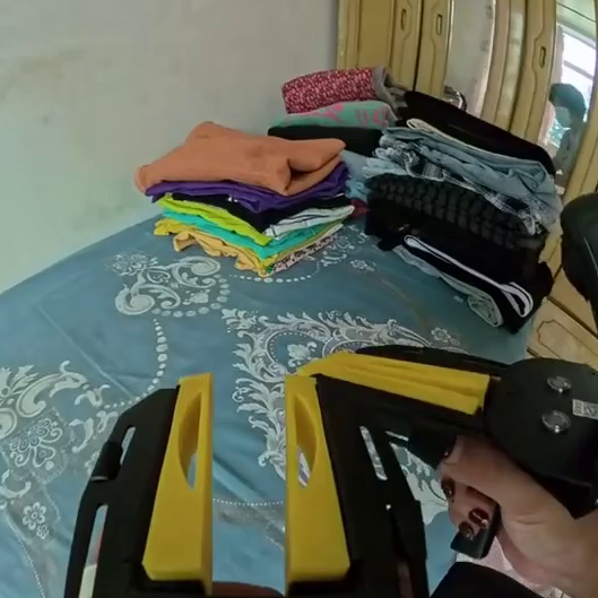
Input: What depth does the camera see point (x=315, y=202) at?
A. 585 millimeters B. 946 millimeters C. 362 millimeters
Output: B.
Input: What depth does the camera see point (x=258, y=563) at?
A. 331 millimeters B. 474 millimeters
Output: A.
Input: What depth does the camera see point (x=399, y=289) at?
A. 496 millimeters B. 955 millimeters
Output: B.
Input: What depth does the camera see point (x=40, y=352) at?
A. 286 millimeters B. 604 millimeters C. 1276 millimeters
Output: B.
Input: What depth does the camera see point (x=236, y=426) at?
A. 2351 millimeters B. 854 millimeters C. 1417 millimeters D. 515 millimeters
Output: D.
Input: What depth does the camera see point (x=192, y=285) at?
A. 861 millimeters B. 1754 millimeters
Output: A.
